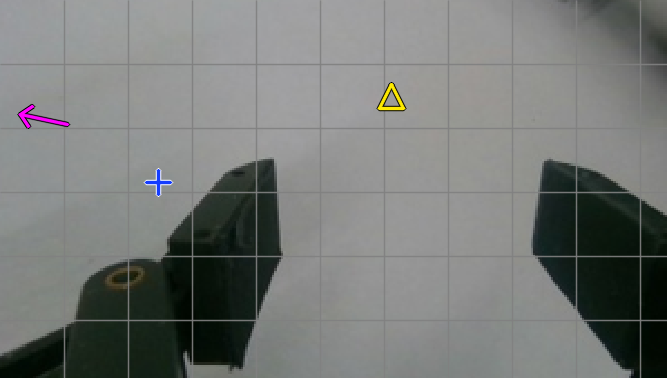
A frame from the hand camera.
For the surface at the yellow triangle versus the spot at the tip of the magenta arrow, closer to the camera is the spot at the tip of the magenta arrow.
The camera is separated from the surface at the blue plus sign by 17 cm.
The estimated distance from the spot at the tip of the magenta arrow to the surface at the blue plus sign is 5 cm.
